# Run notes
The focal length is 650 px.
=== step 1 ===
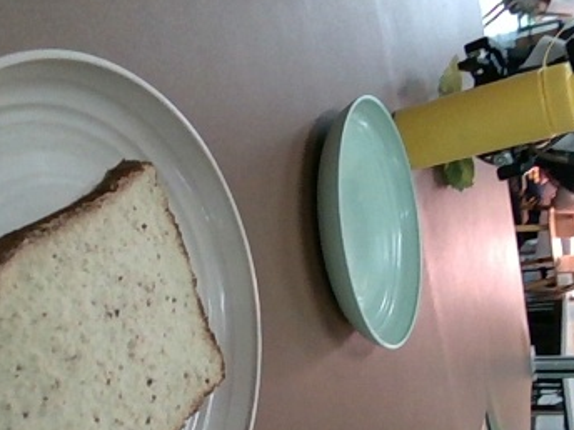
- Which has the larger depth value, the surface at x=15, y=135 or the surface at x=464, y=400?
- the surface at x=464, y=400
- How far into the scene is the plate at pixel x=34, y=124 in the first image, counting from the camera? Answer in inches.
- approximately 8.8 inches
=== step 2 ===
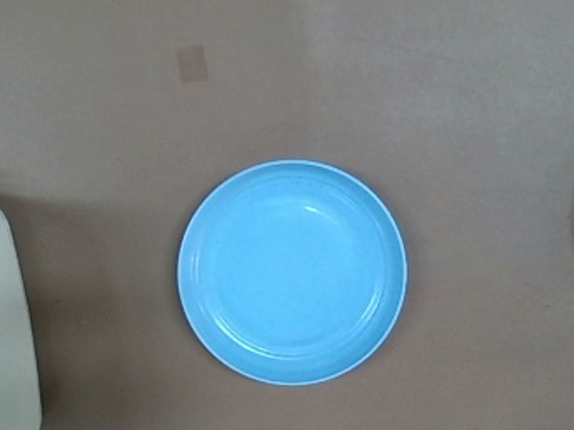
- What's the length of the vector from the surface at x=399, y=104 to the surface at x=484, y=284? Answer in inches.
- approximately 7.1 inches
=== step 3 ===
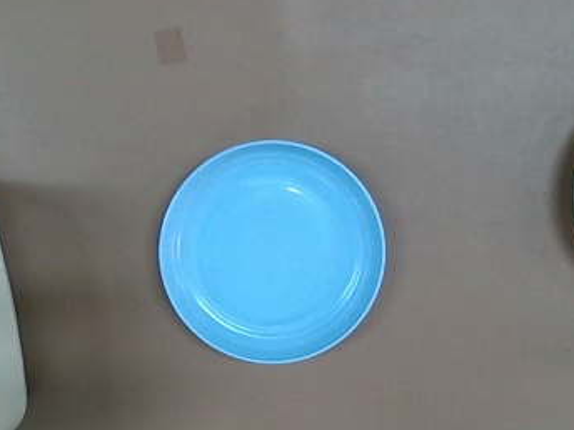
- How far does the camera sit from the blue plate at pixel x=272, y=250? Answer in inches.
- approximately 23.0 inches
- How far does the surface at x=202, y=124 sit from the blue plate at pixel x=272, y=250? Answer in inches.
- approximately 5.1 inches
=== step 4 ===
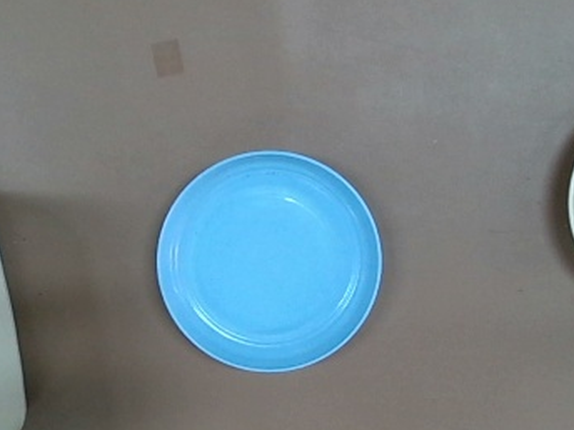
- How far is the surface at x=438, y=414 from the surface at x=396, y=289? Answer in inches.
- approximately 5.1 inches
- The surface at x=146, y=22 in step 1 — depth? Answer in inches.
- approximately 12.4 inches
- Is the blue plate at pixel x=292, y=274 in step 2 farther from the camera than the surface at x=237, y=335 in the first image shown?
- yes
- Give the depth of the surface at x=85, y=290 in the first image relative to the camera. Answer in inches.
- approximately 8.8 inches
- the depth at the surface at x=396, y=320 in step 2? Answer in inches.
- approximately 23.3 inches
